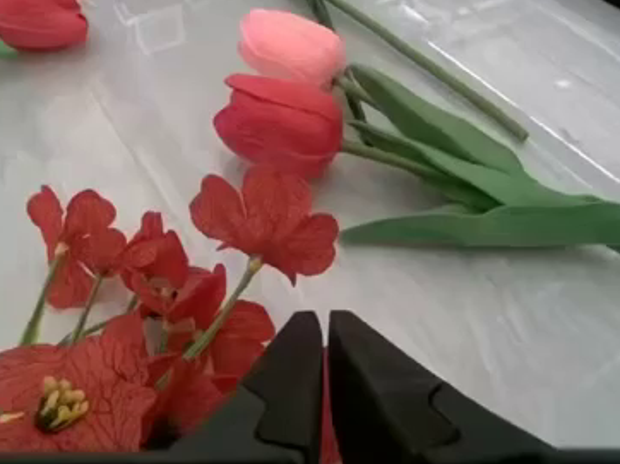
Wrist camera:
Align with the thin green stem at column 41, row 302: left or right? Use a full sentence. Aligning the TCP with the thin green stem at column 41, row 302 requires a shift to the left.
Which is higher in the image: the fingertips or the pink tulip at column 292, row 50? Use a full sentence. The pink tulip at column 292, row 50 is higher in the image.
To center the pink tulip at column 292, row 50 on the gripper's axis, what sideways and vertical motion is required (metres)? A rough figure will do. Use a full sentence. Before approaching the pink tulip at column 292, row 50, the arm must first move 0.00 metres to the left and 0.05 metres up.
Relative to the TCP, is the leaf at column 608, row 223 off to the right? yes
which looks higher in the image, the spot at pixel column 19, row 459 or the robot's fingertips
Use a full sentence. In the image, the robot's fingertips appear higher than the spot at pixel column 19, row 459.
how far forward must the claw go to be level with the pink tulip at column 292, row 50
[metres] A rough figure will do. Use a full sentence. Depth-wise, along the approach, the pink tulip at column 292, row 50 lies in front of the fingers by 0.15 metres.
